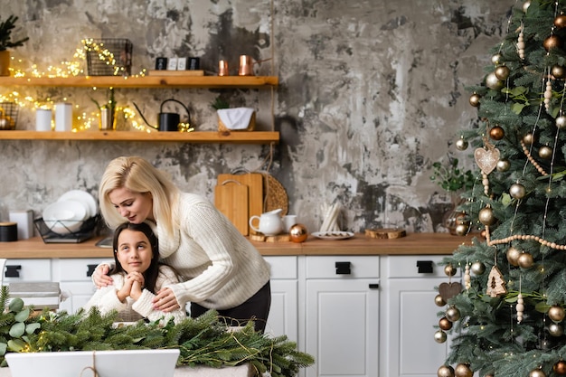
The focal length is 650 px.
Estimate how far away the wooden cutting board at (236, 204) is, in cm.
417.6
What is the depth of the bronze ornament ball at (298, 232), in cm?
385.9
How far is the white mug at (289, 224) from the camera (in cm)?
407.0
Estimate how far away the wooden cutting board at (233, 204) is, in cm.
414.8
